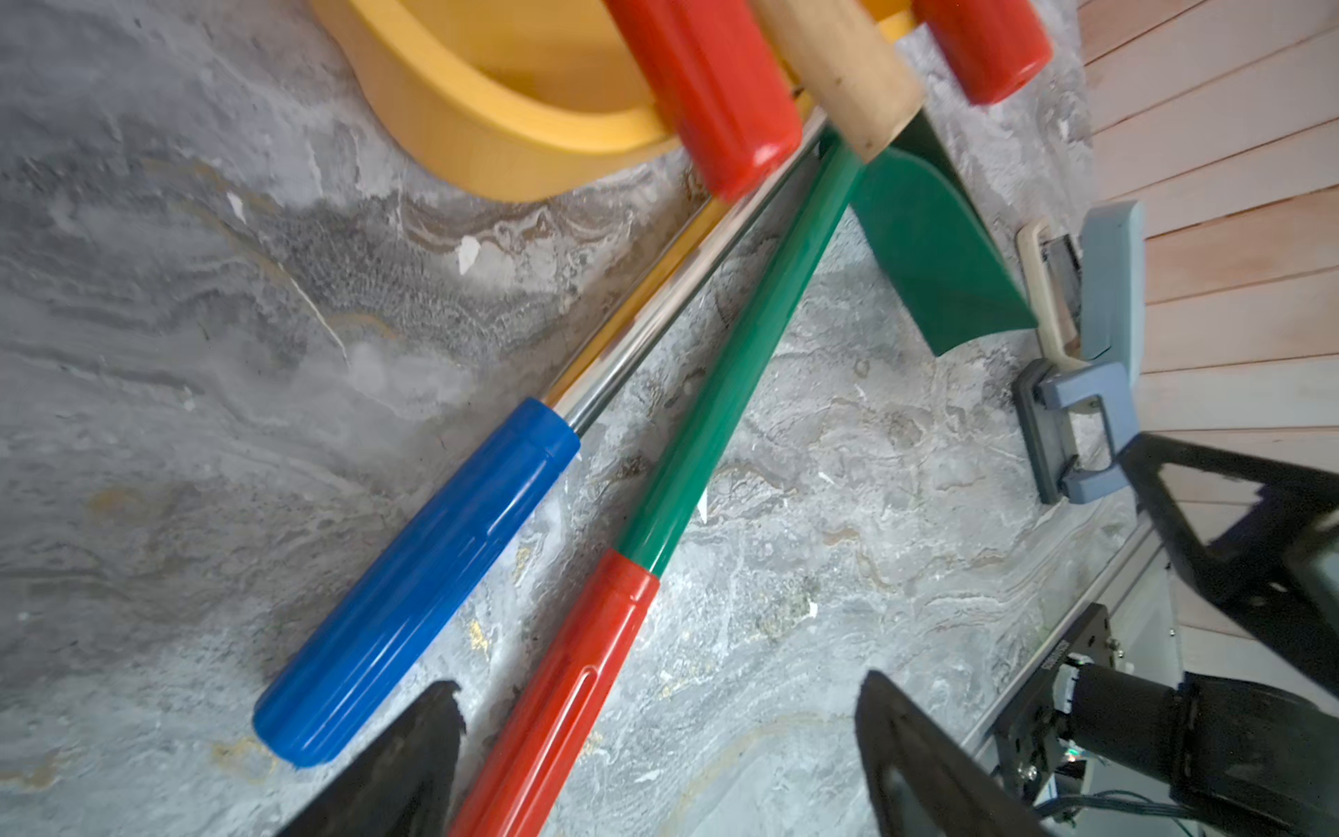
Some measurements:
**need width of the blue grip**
2.6 centimetres

